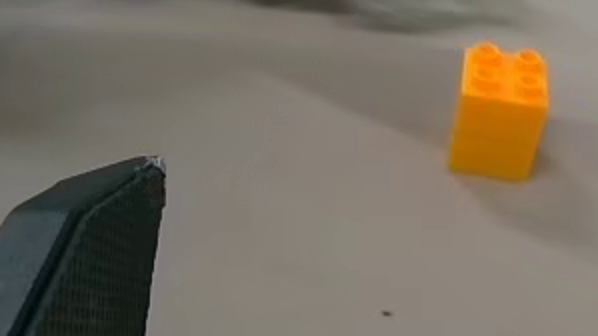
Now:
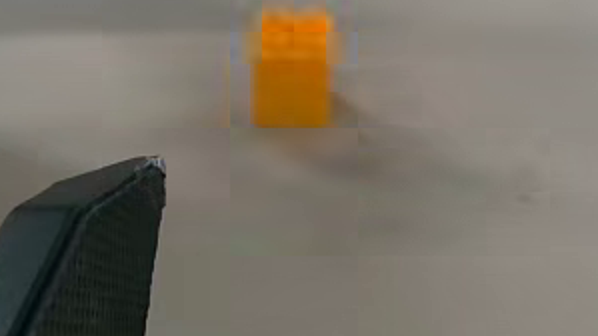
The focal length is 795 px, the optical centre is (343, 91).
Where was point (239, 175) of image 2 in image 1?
[427, 222]
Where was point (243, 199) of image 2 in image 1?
[432, 251]
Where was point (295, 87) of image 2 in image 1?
[498, 132]
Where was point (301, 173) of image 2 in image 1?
[496, 229]
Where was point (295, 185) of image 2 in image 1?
[489, 242]
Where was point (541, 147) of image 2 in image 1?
out of view
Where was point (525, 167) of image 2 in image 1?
out of view
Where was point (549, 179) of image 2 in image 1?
out of view
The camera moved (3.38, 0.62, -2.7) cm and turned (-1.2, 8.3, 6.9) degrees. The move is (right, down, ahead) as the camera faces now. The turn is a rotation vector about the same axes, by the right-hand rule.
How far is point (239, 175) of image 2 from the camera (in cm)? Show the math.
Same point in image 1: (427, 222)
Lens distortion: small
Without the rotation = (427, 222) rotated by (1.2, -8.3, -6.9) degrees = (326, 200)
Shift in x = 326 - 239 = 87 px
Pixels from centre = 326 - 343 = -17 px
Depth = (focal length × move right - pixels from centre × move ahead) / shift = (795 × 3.38 - (-17) × (-2.7)) / 87 = (2687.1 - 45.9) / 87 = 2641.2 / 87 = 30.4 cm
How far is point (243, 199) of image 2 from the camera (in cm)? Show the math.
Same point in image 1: (432, 251)
Lens distortion: small
Without the rotation = (432, 251) rotated by (1.2, -8.3, -6.9) degrees = (334, 228)
Shift in x = 334 - 243 = 91 px
Pixels from centre = 334 - 343 = -9 px
Depth = (focal length × move right - pixels from centre × move ahead) / shift = (795 × 3.38 - (-9) × (-2.7)) / 91 = (2687.1 - 24.3) / 91 = 2662.8 / 91 = 29.3 cm
